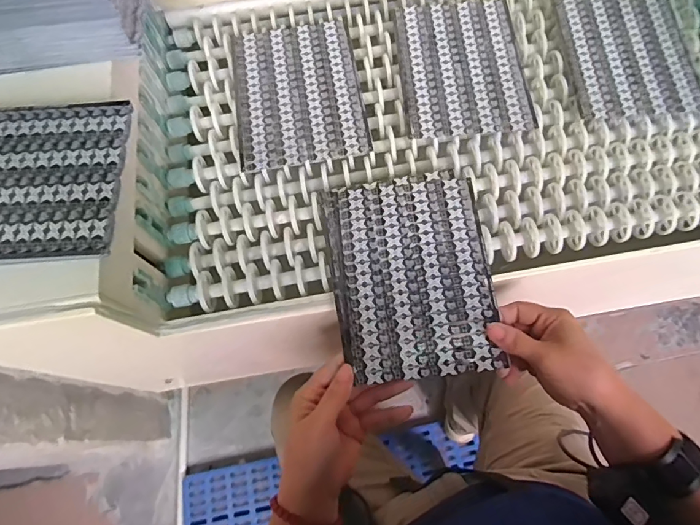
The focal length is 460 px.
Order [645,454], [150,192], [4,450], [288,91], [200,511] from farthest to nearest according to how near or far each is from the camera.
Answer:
[200,511]
[4,450]
[288,91]
[150,192]
[645,454]

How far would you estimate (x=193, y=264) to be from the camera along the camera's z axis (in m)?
0.472

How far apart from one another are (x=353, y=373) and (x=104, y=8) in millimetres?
379

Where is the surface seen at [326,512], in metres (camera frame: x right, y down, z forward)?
(-0.018, 0.214, 0.397)

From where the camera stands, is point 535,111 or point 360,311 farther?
point 535,111

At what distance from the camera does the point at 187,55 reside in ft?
1.916

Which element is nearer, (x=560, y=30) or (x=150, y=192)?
(x=150, y=192)

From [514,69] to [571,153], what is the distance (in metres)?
0.122

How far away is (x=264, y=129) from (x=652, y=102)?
0.437 metres

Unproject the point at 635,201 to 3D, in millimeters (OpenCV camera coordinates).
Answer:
(301, -65, 459)

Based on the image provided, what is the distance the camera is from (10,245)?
14.49 inches

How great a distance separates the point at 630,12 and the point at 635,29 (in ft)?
0.094

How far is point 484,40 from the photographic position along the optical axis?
21.03 inches

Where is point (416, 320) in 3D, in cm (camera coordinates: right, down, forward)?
(6.3, 5.4, 42.2)

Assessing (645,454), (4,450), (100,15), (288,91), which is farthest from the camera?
(4,450)

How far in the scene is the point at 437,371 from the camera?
40.6 cm

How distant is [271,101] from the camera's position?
0.527 meters

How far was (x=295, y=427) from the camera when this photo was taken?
1.286ft

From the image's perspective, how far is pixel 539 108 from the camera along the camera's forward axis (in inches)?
19.58

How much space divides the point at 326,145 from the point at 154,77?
0.219m

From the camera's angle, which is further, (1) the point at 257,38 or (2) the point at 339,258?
(1) the point at 257,38

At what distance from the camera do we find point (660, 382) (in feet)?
4.162

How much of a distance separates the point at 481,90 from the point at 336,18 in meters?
0.210
